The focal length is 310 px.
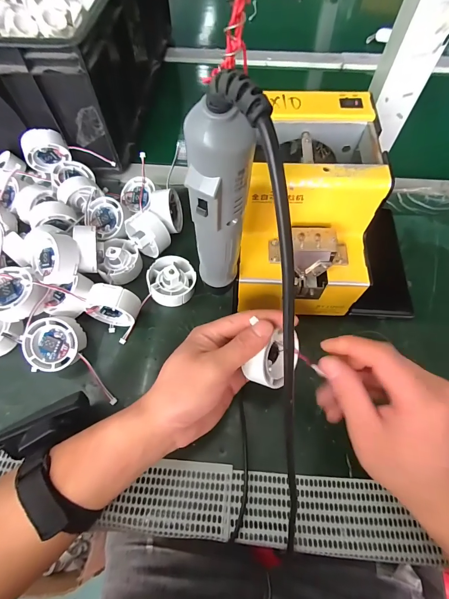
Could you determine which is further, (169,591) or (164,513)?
(169,591)

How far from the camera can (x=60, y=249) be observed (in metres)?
0.318

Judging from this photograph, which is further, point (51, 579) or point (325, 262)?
point (51, 579)

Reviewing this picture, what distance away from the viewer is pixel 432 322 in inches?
13.69

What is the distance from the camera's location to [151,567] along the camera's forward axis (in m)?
0.398

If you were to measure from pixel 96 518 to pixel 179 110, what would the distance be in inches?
29.89

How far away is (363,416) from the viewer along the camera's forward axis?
21.7cm

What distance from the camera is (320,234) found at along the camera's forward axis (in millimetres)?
279

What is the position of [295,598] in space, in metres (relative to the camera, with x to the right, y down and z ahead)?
(0.087, 0.370, 0.383)

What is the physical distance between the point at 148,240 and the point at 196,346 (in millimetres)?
180

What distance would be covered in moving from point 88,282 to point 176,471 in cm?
21.3

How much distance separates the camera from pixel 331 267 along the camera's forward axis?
294mm

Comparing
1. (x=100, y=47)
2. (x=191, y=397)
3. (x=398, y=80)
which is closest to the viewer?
(x=191, y=397)

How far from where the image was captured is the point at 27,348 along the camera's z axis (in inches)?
12.26

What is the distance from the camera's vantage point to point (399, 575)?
38.8 centimetres

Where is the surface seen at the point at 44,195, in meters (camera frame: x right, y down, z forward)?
(-0.228, -0.132, 0.392)

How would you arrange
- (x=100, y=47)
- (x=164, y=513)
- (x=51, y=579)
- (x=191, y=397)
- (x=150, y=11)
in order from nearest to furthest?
(x=191, y=397) → (x=164, y=513) → (x=100, y=47) → (x=150, y=11) → (x=51, y=579)

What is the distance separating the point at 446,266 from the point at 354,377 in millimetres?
261

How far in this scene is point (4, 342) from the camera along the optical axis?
1.098 ft

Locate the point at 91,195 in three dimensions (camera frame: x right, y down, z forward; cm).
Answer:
(-17.3, -13.5, 40.3)

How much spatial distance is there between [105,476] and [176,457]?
0.246 ft

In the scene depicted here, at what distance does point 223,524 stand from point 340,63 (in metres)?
0.770

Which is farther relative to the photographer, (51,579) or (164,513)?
(51,579)
